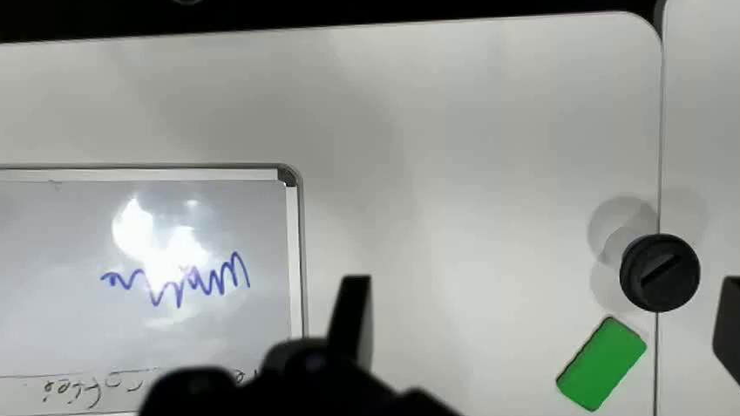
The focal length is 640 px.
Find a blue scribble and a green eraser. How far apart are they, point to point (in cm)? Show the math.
Blue scribble: pixel (191, 280), depth ≈ 68.3 cm
Green eraser: pixel (613, 350), depth ≈ 72.6 cm
Gap in the image plane ≈ 47.0 cm
Depth gap = 72.6 − 68.3 = 4.3 cm
Distance = √(gap in the image plane² + depth gap²) = √(47.0² + 4.3²) = 47.2 cm
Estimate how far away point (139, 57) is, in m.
0.630
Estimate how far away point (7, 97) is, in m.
0.625
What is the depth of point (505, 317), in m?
0.731
